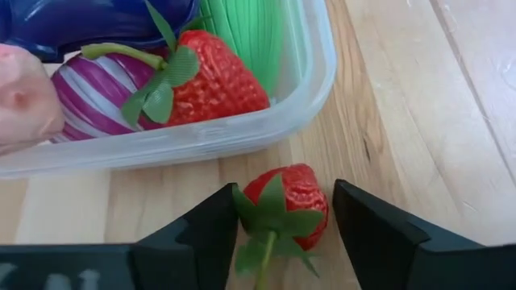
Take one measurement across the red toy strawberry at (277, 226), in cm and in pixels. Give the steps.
Actual span: about 2.9 cm
Edges: (245, 228), (326, 225)
Span in pixels = sqrt((326 - 245)^2 + (228 - 225)^2) = 81 px
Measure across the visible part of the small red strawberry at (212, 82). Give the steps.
Actual span: about 2.5 cm
Edges: (203, 30), (218, 117)
Span in pixels = sqrt((218 - 203)^2 + (117 - 30)^2) = 88 px
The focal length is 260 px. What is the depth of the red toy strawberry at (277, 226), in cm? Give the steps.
Depth = focal length * actual span / span in pixels = 260 * 2.9 / 81 = 9.3 cm
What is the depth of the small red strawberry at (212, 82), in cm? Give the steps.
Depth = focal length * actual span / span in pixels = 260 * 2.5 / 88 = 7.4 cm
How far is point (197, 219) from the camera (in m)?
0.072
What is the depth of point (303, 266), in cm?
10.4
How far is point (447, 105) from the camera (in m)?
0.121
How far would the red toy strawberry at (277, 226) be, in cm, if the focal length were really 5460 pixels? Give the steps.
Depth = focal length * actual span / span in pixels = 5460 * 2.9 / 81 = 195.5 cm
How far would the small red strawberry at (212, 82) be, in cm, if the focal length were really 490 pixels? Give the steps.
Depth = focal length * actual span / span in pixels = 490 * 2.5 / 88 = 13.9 cm
